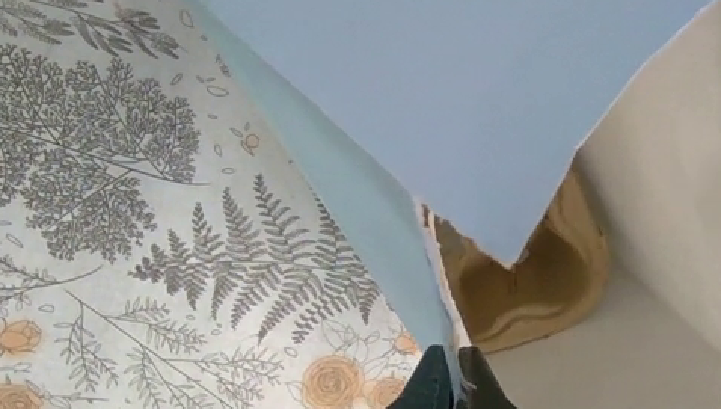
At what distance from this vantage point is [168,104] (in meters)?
0.375

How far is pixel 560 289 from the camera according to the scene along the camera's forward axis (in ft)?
1.014

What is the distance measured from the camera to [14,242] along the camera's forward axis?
36.6 centimetres

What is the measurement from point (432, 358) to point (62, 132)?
11.56 inches

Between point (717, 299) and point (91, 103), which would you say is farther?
point (91, 103)

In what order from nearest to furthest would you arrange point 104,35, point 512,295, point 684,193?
1. point 684,193
2. point 512,295
3. point 104,35

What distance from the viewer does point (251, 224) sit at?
394mm

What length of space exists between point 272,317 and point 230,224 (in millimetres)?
62

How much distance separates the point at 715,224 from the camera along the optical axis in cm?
22.9

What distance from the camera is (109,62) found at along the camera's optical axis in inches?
14.40

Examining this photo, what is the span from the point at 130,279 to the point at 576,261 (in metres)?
0.244

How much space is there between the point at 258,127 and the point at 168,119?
4.7cm

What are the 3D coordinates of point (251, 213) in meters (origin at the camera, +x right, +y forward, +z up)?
(-0.061, 0.393, -0.006)

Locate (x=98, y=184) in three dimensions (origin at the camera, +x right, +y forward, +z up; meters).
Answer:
(-0.136, 0.372, 0.009)

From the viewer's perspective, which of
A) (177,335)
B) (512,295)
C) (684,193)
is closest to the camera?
(684,193)

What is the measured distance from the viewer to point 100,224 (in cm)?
37.4

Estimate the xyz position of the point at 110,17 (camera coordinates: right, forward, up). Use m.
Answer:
(-0.124, 0.363, 0.093)

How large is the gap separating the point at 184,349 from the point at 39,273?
8.4 centimetres

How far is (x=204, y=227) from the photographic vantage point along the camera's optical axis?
0.387 meters

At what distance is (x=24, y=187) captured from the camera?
36.4 cm

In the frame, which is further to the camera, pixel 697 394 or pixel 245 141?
pixel 245 141

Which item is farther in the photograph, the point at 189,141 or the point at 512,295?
the point at 189,141

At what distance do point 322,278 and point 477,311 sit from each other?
0.400 ft
